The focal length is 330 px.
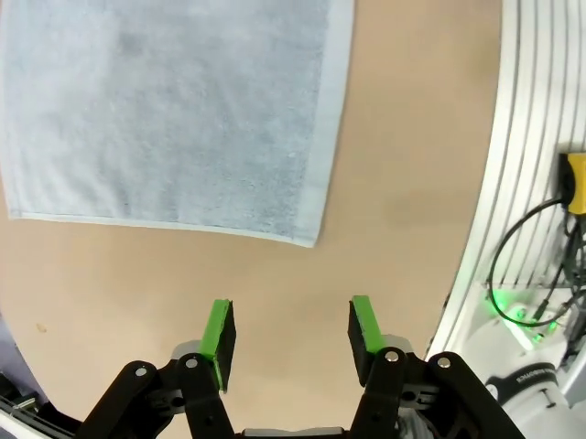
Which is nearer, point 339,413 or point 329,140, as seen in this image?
point 329,140

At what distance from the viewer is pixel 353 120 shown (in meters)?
0.23

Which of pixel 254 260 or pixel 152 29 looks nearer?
pixel 152 29

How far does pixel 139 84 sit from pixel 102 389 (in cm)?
42.8

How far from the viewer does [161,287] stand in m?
0.30

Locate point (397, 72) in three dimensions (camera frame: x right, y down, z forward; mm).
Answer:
(76, -110, 213)

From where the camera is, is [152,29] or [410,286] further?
[410,286]

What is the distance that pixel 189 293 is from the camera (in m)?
0.30

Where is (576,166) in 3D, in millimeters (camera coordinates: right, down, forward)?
(376, -77, 318)

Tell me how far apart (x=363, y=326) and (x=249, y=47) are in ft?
0.65

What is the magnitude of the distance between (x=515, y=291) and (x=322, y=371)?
338 millimetres

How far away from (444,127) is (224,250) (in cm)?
20.5

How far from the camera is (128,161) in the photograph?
25.2 centimetres

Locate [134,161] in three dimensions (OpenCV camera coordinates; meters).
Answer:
(-0.131, -0.053, 0.252)

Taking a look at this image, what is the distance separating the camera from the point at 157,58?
217 millimetres

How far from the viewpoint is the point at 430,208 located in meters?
0.25

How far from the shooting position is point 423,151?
235 millimetres

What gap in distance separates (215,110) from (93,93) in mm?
112

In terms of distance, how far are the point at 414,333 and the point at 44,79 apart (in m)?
0.43

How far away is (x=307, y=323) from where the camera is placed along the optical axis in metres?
0.31

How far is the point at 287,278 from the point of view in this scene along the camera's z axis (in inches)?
11.34
